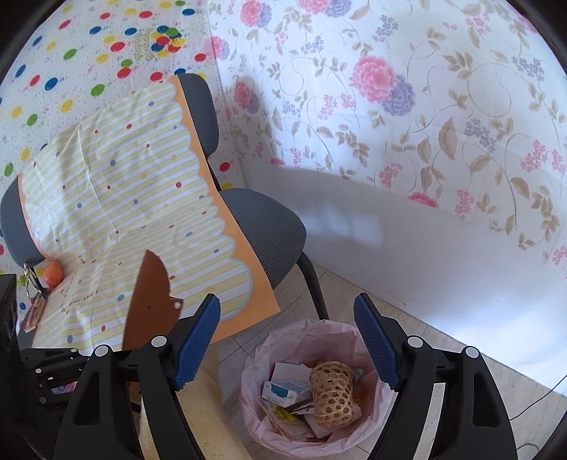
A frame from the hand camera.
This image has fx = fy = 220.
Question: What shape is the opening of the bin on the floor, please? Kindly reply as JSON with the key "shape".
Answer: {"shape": "round"}

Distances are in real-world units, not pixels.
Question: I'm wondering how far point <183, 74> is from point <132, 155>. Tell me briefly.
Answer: Approximately 252 millimeters.

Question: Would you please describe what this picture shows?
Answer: Black gripper fingers are in the foreground of a room with patterned walls, dark chairs, a table covered with a striped, dotted cloth, and a pink-lined bin holding rubbish on the tiled floor.

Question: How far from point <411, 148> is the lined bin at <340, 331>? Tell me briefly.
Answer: 404 millimeters or so.

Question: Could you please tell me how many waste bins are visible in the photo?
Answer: There is one waste bin visible.

